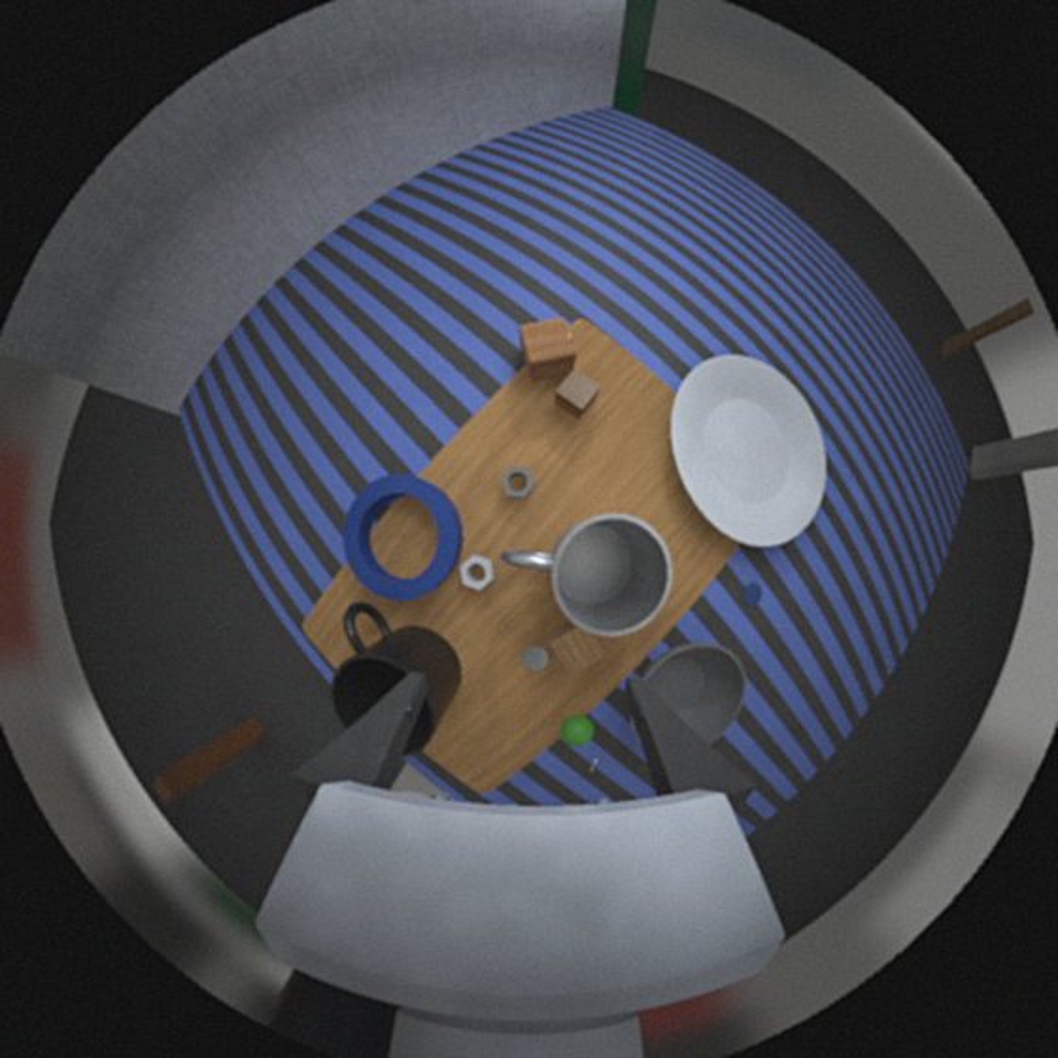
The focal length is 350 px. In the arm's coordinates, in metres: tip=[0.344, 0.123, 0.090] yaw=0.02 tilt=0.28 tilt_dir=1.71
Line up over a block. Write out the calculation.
Block: at (575, 647)
Going straight down, the gripper lands at: (534, 604)
Gap right in the picture ≈ 0.034 m
Gap up in the picture ≈ -0.029 m
Picture right, in the arm's axes = (cos(yaw), sin(yaw)) = (cos(0.02), sin(0.02)) = (1.000, 0.020)
Picture up, in the arm's axes = (-sin(yaw), cos(yaw)) = (-0.020, 1.000)
Move = gap right · picture right + gap up · picture up = 0.034 · (1.000, 0.020) + (-0.029) · (-0.020, 1.000) = (0.035, -0.028) m
New position = tip + move = (0.344, 0.123) + (0.035, -0.028) = (0.379, 0.095) m
Distance to move = √(0.035² + (-0.028)²) = 0.045 m
Lined up before the move (within 0.02 m)? 0.045 ≥ 0.02, so no
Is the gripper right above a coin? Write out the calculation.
Coin: at (535, 658)
Going straight down, the gripper lands at: (534, 604)
Gap right in the picture ≈ 0.002 m
Gap up in the picture ≈ -0.050 m
Picture right, in the arm's axes = (cos(yaw), sin(yaw)) = (cos(0.02), sin(0.02)) = (1.000, 0.020)
Picture up, in the arm's axes = (-sin(yaw), cos(yaw)) = (-0.020, 1.000)
Move = gap right · picture right + gap up · picture up = 0.002 · (1.000, 0.020) + (-0.050) · (-0.020, 1.000) = (0.003, -0.050) m
New position = tip + move = (0.344, 0.123) + (0.003, -0.050) = (0.347, 0.073) m
Distance to move = √(0.003² + (-0.050)²) = 0.050 m
Lined up (within 0.02 m)? 0.050 ≥ 0.02, so no
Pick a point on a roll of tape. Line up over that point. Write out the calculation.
Roll of tape: at (363, 528)
Going straight down, the gripper lands at: (534, 604)
Gap right in the picture ≈ -0.156 m
Gap up in the picture ≈ 0.062 m
Picture right, in the arm's axes = (cos(yaw), sin(yaw)) = (cos(0.02), sin(0.02)) = (1.000, 0.020)
Picture up, in the arm's axes = (-sin(yaw), cos(yaw)) = (-0.020, 1.000)
Move = gap right · picture right + gap up · picture up = -0.156 · (1.000, 0.020) + 0.062 · (-0.020, 1.000) = (-0.157, 0.059) m
New position = tip + move = (0.344, 0.123) + (-0.157, 0.059) = (0.187, 0.182) m
Distance to move = √((-0.157)² + 0.059²) = 0.168 m
Lined up before the move (within 0.02 m)? 0.168 ≥ 0.02, so no
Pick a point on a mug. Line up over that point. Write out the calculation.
Mug: at (605, 573)
Going straight down, the gripper lands at: (534, 604)
Gap right in the picture ≈ 0.061 m
Gap up in the picture ≈ 0.029 m
Picture right, in the arm's axes = (cos(yaw), sin(yaw)) = (cos(0.02), sin(0.02)) = (1.000, 0.020)
Picture up, in the arm's axes = (-sin(yaw), cos(yaw)) = (-0.020, 1.000)
Move = gap right · picture right + gap up · picture up = 0.061 · (1.000, 0.020) + 0.029 · (-0.020, 1.000) = (0.060, 0.030) m
New position = tip + move = (0.344, 0.123) + (0.060, 0.030) = (0.404, 0.153) m
Distance to move = √(0.060² + 0.030²) = 0.067 m
Lined up before the move (within 0.02 m)? 0.067 ≥ 0.02, so no
